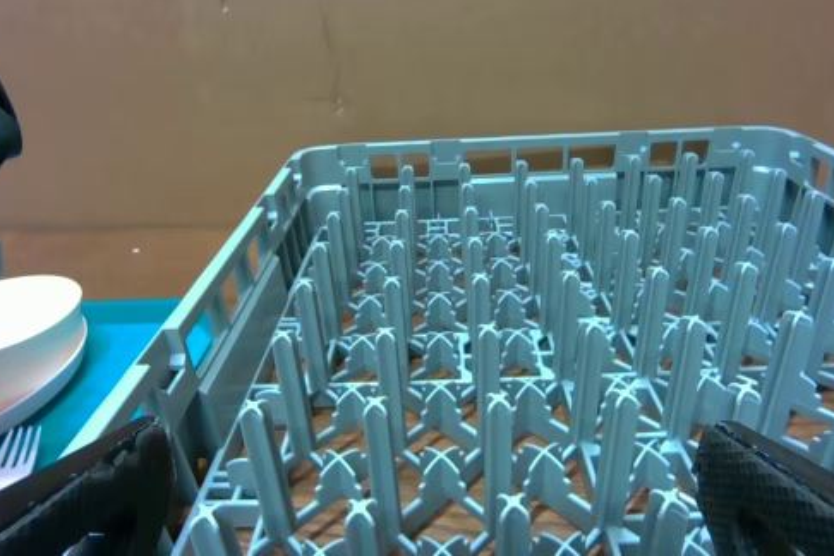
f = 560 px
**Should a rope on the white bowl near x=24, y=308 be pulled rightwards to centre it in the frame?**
yes

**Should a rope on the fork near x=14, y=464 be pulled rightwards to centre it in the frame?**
yes

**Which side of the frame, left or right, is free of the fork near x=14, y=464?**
right

